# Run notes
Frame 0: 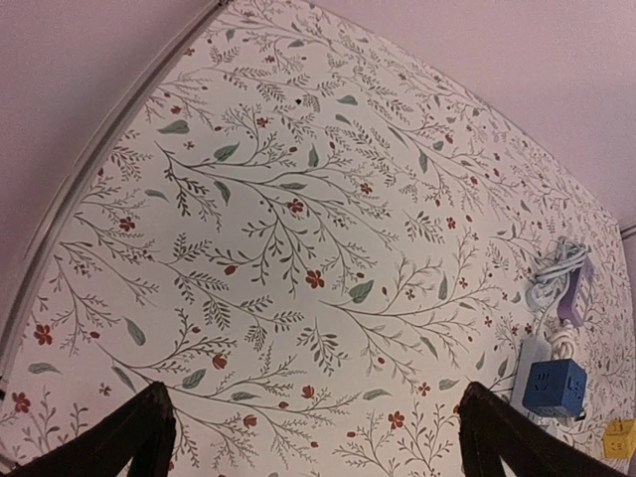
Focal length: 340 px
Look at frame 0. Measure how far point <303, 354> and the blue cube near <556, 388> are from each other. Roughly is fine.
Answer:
294mm
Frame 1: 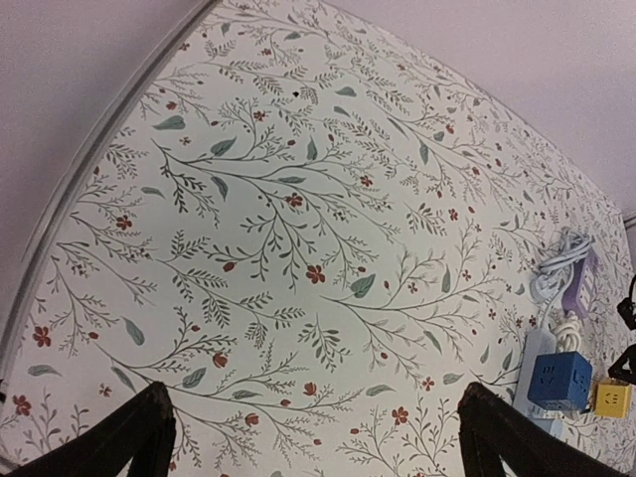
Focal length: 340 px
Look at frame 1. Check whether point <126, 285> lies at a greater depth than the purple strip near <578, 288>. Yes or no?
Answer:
no
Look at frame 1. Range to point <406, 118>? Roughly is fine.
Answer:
438mm
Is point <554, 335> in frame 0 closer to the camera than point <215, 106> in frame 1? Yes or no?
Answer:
no
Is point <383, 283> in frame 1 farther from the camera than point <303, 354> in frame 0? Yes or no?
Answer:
yes
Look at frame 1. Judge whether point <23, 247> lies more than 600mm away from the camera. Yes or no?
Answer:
no
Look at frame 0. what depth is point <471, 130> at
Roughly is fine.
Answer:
517mm
